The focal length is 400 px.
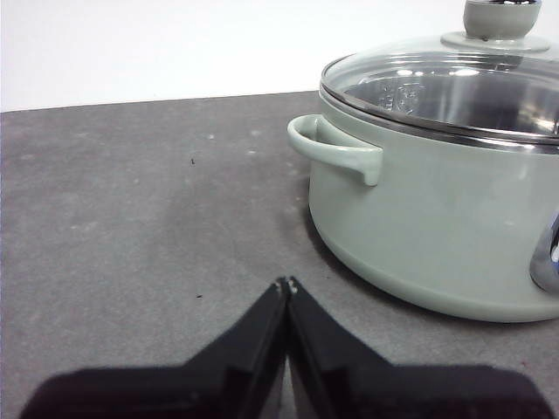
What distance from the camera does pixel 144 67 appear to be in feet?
2.333

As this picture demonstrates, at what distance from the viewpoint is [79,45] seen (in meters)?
0.666

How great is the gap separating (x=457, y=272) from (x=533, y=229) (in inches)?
1.87

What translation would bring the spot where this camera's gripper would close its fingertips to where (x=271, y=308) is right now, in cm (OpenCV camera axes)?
(-0.4, -0.1, -2.7)

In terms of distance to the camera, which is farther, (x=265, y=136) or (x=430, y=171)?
(x=265, y=136)

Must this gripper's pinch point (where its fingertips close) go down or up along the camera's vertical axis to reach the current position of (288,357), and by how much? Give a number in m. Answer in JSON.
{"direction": "down", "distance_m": 0.018}

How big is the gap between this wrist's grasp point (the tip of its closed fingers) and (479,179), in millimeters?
132

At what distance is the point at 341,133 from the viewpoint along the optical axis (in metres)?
0.254

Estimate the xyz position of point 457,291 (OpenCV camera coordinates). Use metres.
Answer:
(0.105, 0.050, 0.245)

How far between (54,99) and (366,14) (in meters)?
0.583

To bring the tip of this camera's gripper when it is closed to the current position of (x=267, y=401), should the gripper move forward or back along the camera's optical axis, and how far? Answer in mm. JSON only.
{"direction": "back", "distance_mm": 36}

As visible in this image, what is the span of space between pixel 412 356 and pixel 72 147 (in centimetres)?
50.9

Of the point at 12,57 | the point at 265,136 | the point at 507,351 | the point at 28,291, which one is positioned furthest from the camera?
the point at 12,57

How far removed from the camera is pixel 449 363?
249mm

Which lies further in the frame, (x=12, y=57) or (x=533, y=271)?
(x=12, y=57)

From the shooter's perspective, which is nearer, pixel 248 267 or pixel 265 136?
pixel 248 267

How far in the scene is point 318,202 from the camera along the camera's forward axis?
315mm

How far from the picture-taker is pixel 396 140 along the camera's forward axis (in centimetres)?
22.3

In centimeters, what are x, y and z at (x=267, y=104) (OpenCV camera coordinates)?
(-3.3, -19.0, 71.0)

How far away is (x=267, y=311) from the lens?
4.11 inches

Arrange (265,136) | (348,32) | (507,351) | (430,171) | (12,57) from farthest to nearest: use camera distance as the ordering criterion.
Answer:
(348,32), (12,57), (265,136), (507,351), (430,171)

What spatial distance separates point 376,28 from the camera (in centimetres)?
76.4

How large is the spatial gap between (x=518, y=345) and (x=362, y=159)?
0.161 m

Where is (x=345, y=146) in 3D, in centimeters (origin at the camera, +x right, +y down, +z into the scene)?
(3.7, -4.0, 25.0)

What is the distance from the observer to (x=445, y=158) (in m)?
0.210

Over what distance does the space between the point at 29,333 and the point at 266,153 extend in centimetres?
33.7

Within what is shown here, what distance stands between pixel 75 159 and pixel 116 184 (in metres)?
0.106
